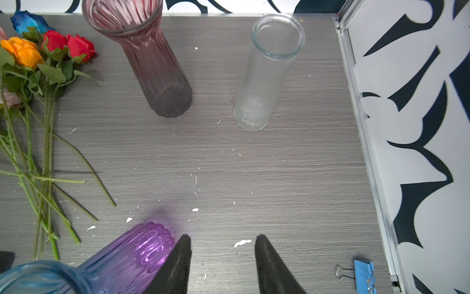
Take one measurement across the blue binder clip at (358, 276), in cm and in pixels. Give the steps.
Physical size ≈ 6.9 cm
Opposite edges: (336, 276), (374, 276)
Size in pixels = 374 - 336 = 38 px
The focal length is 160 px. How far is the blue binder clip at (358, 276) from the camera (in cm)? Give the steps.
Distance from the camera = focal length * physical size / size in pixels = 160 * 6.9 / 38 = 29.1 cm
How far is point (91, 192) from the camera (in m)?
0.352
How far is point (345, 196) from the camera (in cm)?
34.7
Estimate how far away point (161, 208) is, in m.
0.342
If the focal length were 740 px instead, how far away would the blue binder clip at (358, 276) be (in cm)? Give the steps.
Distance from the camera = focal length * physical size / size in pixels = 740 * 6.9 / 38 = 134.4 cm
